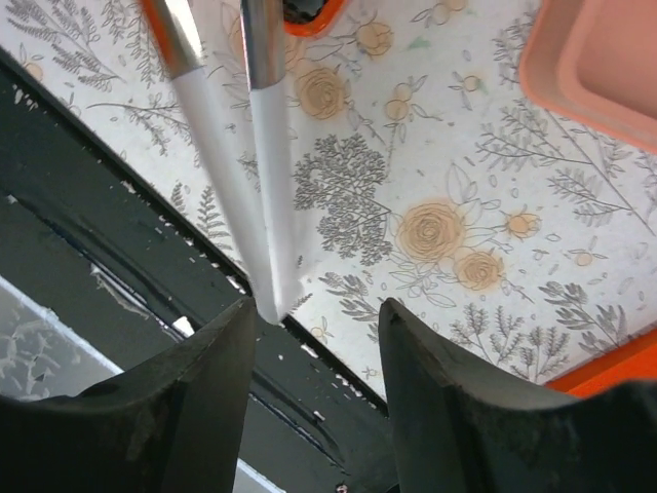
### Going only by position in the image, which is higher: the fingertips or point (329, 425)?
the fingertips

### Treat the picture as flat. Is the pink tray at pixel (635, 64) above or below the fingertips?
above

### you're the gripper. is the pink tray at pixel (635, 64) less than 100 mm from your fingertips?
no

